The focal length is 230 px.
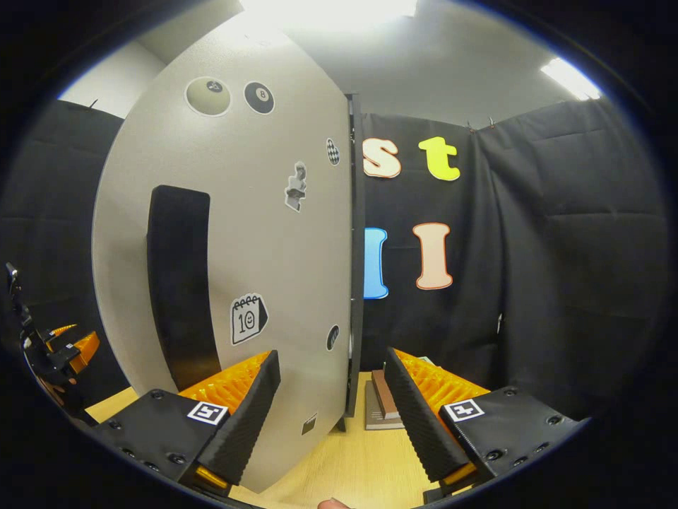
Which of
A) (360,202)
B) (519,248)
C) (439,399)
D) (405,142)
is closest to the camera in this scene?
(439,399)

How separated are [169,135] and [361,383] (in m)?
0.853

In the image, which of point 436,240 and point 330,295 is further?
point 436,240

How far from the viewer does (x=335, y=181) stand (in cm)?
33.1

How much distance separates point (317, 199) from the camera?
0.917 ft

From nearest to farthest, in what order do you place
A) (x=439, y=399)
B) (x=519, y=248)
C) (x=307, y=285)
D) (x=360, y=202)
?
(x=439, y=399) < (x=307, y=285) < (x=360, y=202) < (x=519, y=248)

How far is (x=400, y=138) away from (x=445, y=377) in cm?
116.8

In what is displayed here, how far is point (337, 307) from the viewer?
0.343 meters

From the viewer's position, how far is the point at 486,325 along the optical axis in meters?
0.800

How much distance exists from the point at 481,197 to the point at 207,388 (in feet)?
3.780

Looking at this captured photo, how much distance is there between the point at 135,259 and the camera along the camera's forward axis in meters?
0.078

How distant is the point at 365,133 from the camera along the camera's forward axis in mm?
972

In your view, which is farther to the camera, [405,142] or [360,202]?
[405,142]

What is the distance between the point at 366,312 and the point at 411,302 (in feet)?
0.623

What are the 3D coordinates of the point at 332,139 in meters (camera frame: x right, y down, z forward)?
(-0.009, -0.207, 0.319)

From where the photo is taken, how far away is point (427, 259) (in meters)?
0.889

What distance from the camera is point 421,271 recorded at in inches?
34.82

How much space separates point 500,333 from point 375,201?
0.843m

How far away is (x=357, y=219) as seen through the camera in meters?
0.388

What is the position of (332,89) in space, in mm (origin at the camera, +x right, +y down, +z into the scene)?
(-8, -361, 327)

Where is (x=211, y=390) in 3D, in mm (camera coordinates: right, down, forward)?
(-59, 72, 75)

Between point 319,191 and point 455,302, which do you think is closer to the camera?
point 319,191

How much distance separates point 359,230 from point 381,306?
56.8 cm
